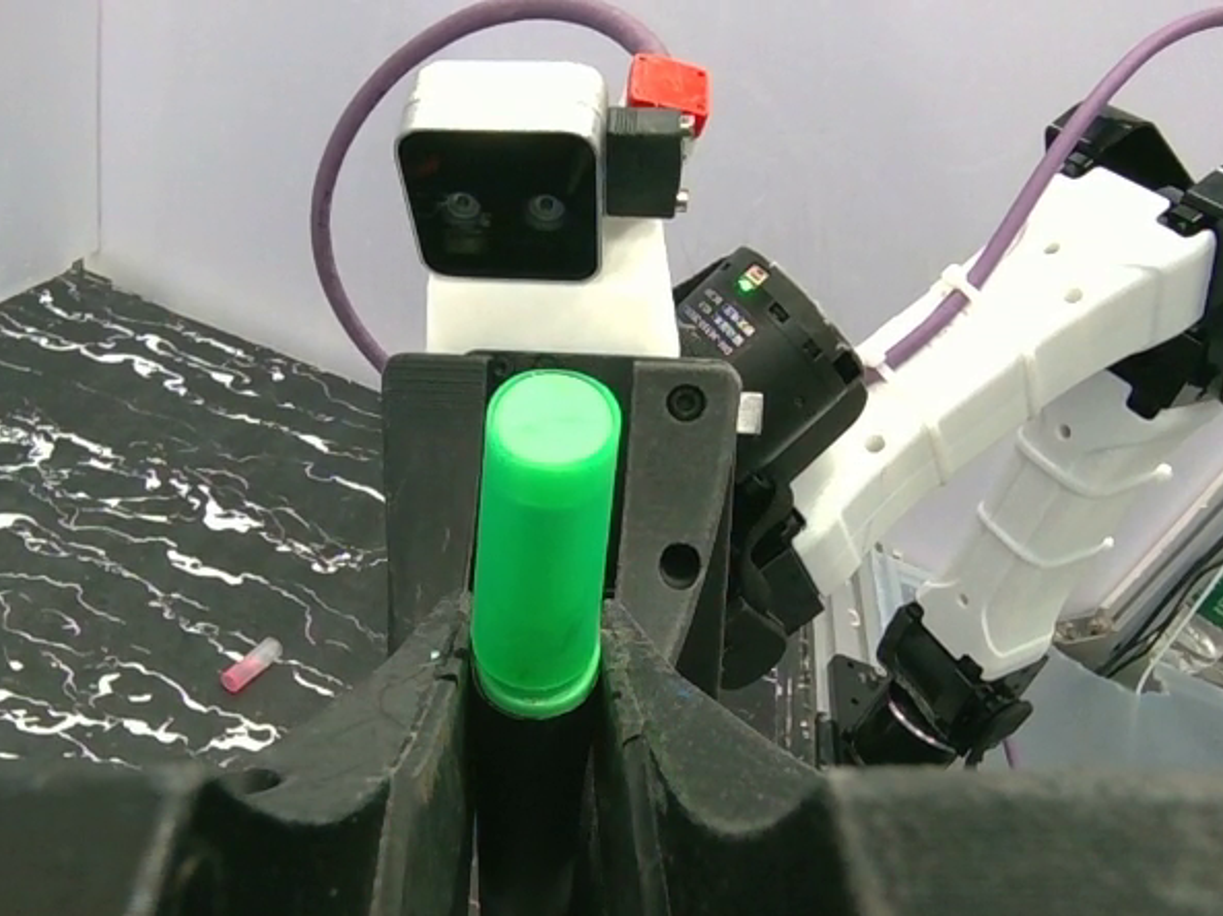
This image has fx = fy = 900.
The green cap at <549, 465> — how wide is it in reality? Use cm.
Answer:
1.5 cm
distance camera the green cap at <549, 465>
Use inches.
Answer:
3.8 in
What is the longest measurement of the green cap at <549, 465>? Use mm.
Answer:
44 mm
